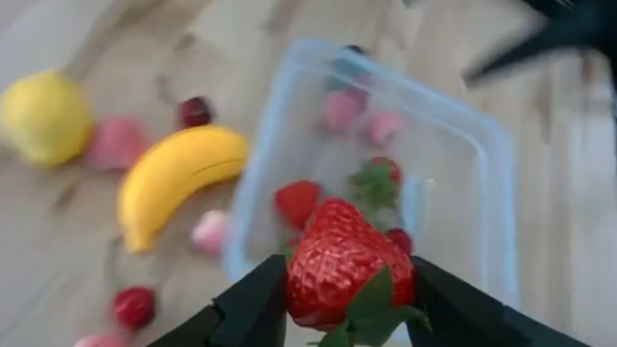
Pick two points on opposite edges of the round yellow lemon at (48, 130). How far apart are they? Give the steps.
True span ≈ 4.9 cm
Edges: (26, 77), (63, 164)
Apparent span = √((63 − 26)² + (164 − 77)²) = 95 px
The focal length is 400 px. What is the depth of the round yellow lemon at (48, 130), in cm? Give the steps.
Depth = focal length × true span / apparent span = 400 × 4.9 / 95 = 20.6 cm
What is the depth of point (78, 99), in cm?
21.7
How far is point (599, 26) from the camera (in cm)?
16.6
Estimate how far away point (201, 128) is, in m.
0.243
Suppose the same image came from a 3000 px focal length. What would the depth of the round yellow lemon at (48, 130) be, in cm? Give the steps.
Depth = focal length × true span / apparent span = 3000 × 4.9 / 95 = 154.7 cm
